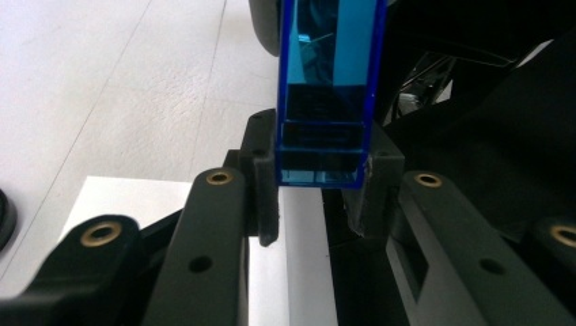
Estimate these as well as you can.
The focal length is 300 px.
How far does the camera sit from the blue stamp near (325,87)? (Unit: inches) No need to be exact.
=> 3 in from the camera.
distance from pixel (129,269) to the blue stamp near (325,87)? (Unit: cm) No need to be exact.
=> I'd say 7 cm.
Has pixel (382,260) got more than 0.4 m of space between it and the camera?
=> No.
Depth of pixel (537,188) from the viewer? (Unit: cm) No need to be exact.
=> It's 23 cm away.
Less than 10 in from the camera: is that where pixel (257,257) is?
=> Yes.
